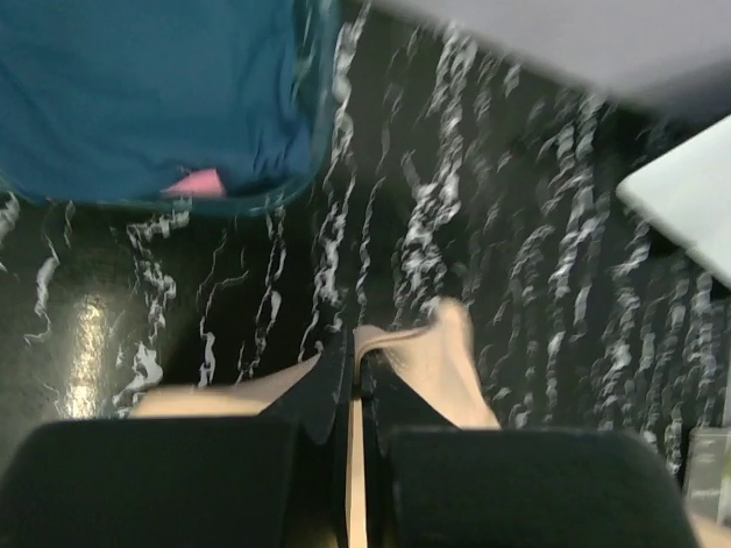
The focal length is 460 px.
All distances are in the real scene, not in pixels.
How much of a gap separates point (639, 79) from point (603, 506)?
682 mm

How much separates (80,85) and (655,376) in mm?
775

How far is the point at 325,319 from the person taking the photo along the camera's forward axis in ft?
1.56

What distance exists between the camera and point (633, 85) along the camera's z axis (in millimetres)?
586

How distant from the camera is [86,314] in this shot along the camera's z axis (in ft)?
1.29

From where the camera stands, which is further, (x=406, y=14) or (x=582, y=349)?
(x=582, y=349)

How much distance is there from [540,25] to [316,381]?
53.0 centimetres

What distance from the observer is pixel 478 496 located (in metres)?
0.03

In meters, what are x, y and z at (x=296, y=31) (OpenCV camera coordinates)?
(-0.061, -0.214, 0.401)

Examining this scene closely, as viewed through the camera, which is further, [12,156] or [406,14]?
[406,14]

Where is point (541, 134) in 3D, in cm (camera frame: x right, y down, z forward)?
(22.3, -17.7, 57.3)

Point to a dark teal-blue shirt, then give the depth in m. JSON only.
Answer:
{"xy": [143, 89], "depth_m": 0.322}

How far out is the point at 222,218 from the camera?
434 mm

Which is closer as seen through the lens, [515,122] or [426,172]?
[426,172]

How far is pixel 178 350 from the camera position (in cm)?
42.3

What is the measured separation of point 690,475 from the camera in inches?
27.12

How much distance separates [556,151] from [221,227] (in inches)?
16.84

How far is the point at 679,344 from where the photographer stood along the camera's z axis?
2.249 ft
